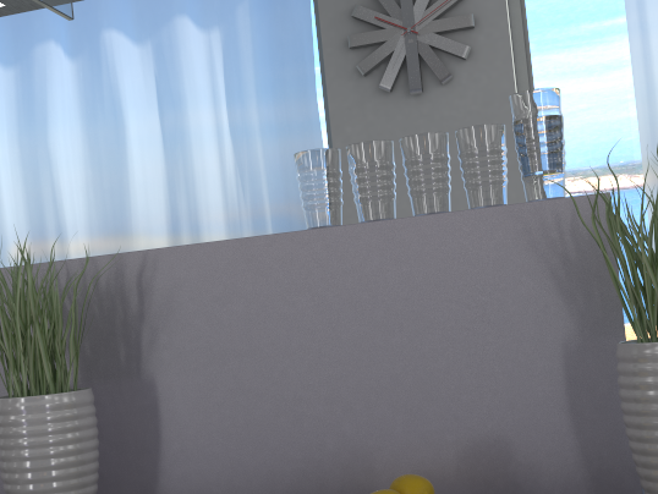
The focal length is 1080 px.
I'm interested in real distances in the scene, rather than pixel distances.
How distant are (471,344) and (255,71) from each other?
3.36 metres

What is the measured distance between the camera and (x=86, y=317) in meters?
1.67

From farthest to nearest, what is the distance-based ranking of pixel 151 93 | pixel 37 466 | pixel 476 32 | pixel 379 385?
1. pixel 151 93
2. pixel 476 32
3. pixel 379 385
4. pixel 37 466

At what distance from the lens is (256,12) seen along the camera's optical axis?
4.74 meters

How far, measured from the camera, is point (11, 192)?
491cm

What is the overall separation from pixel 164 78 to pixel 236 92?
34cm

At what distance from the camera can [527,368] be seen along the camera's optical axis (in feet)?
5.03

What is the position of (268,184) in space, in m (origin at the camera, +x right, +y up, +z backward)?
(-0.26, 0.27, -4.72)

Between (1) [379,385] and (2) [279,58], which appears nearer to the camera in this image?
(1) [379,385]

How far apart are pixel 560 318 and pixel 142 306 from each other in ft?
2.03

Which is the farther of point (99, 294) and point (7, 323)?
point (99, 294)

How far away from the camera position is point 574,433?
1.52 meters

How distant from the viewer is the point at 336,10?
15.0 feet

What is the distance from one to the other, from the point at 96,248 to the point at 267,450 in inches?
131

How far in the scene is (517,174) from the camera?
439 cm

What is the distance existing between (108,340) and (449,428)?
1.76 feet

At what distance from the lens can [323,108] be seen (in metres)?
4.85

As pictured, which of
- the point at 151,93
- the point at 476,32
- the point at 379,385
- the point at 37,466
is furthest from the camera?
the point at 151,93

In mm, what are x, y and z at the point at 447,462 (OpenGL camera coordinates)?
(167, -307, -1552)

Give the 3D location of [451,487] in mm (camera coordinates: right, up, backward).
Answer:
(174, -342, -1549)

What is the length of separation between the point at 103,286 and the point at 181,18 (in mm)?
3340

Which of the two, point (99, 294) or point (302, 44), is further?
point (302, 44)

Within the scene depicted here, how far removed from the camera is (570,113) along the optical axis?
15.2ft
